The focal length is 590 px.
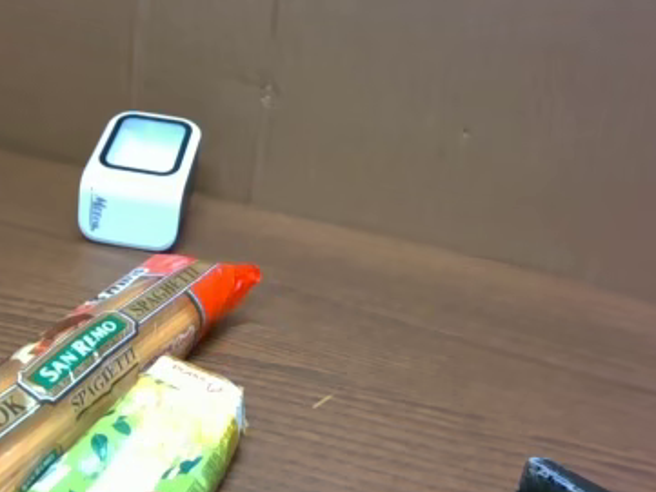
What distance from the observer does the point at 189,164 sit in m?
0.513

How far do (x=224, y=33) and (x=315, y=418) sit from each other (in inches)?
15.46

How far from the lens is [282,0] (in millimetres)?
559

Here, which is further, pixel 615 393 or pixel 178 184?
pixel 178 184

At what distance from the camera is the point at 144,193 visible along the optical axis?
0.479 metres

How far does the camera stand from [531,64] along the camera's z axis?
0.551m

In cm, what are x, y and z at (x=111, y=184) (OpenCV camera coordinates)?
(-18.2, -5.2, 47.7)

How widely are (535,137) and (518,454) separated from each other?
1.010 ft

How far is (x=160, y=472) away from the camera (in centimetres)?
25.7

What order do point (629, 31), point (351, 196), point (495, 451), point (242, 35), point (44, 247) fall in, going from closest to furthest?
1. point (495, 451)
2. point (44, 247)
3. point (629, 31)
4. point (242, 35)
5. point (351, 196)

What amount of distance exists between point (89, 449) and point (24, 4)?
1.751 ft

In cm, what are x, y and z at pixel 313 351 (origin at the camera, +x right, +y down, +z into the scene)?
(-1.2, 7.5, 42.0)

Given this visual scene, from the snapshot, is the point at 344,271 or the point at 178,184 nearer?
the point at 178,184

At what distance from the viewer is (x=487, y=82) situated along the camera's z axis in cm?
56.1

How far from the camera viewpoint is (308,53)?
572mm

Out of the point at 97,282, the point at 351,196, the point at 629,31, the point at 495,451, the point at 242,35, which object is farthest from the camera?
the point at 351,196

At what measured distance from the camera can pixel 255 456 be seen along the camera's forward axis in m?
0.319

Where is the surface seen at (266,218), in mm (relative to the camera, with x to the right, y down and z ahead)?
(-65, -28, 608)

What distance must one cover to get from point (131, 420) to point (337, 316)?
21.7 cm

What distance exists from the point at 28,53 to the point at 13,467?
1.738 feet

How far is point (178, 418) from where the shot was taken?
0.932ft
